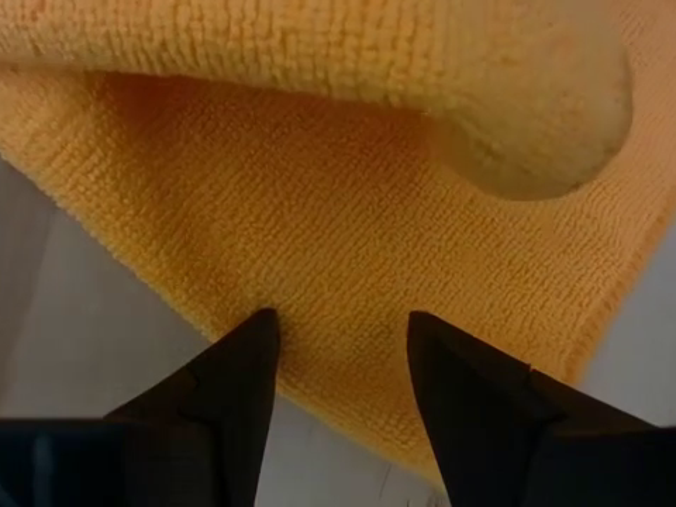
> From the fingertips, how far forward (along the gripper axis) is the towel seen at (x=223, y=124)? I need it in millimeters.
10 mm
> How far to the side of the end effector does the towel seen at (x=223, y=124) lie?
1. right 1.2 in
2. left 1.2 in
2
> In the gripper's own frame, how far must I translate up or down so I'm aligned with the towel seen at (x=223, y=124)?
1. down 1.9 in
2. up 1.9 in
2
